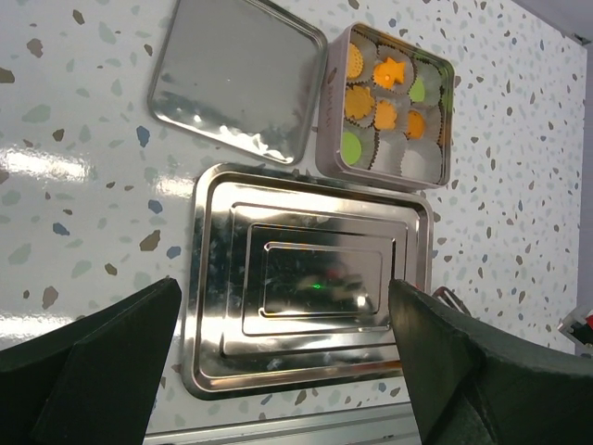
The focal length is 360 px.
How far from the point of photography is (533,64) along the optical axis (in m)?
0.687

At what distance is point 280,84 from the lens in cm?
44.1

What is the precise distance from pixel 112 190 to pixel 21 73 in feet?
0.415

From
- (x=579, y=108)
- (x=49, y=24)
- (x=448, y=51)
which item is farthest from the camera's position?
(x=579, y=108)

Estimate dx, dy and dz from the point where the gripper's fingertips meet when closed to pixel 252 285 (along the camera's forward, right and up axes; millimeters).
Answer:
(269, -49, -44)

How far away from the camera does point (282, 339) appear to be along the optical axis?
433 mm

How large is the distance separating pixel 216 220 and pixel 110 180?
0.366 ft

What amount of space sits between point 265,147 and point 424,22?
1.145ft

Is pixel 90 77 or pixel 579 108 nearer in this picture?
pixel 90 77

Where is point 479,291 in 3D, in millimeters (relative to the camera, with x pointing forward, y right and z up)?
(600, 296, -110)

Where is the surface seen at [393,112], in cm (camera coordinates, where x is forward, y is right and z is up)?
(49.5, 12.5, 15.5)

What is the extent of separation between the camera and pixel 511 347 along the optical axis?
77mm

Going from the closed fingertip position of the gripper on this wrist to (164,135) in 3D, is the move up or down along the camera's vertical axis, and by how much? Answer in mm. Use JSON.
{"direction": "up", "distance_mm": 119}

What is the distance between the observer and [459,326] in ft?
0.299

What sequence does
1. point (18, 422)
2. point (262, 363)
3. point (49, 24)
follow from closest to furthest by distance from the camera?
point (18, 422), point (49, 24), point (262, 363)

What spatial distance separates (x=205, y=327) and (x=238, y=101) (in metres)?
0.257

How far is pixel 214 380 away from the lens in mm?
393

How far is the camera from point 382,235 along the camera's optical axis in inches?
19.94

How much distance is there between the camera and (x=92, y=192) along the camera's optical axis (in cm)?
34.7

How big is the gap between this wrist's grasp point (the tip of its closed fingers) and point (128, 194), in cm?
27.6

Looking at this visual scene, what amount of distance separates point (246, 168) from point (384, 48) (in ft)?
0.834

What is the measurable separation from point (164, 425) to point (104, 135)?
0.301m

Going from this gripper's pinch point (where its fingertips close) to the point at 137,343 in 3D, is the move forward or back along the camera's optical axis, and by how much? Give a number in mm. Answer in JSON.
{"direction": "back", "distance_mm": 40}

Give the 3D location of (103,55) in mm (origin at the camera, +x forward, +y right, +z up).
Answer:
(354, -197, 169)

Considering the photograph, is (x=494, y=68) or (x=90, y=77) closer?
(x=90, y=77)

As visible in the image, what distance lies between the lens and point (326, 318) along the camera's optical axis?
0.462m
